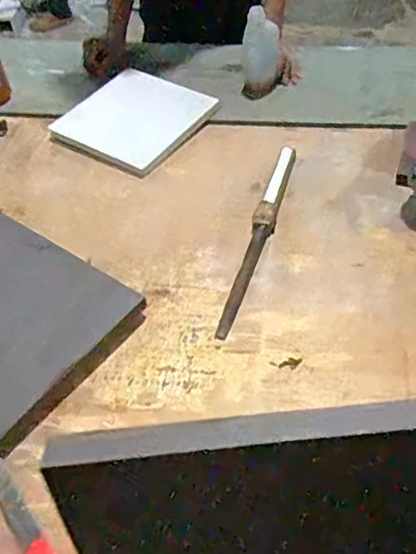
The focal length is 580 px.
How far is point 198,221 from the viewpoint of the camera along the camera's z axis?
930mm

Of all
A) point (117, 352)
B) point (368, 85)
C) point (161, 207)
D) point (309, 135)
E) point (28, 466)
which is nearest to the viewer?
point (28, 466)

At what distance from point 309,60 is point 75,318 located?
69.8cm

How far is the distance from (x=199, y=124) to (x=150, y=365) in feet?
1.693

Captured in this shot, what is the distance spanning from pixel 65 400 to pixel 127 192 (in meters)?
0.367

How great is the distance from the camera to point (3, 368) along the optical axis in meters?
0.796

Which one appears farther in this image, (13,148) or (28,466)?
(13,148)

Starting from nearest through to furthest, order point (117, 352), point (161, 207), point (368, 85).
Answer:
point (117, 352), point (161, 207), point (368, 85)

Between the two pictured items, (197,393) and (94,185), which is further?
(94,185)

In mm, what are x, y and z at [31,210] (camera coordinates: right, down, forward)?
(-288, -110, 973)

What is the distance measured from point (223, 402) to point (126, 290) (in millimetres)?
213

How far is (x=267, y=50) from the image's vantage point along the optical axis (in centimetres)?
114.2

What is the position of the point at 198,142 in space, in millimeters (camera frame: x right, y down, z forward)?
(-18, -243, 1041)

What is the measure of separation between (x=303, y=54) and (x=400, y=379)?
27.85 inches

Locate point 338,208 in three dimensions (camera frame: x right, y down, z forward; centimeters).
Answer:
(20.1, -10.4, 88.0)

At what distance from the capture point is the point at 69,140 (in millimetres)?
1081

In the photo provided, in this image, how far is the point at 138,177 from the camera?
1.002 meters

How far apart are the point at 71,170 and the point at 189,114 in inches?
9.48

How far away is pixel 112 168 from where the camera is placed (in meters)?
1.026

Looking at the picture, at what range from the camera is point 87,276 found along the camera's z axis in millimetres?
839

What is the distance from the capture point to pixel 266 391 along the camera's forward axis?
0.725 metres

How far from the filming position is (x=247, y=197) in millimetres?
970

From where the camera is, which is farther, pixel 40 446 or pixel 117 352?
pixel 117 352
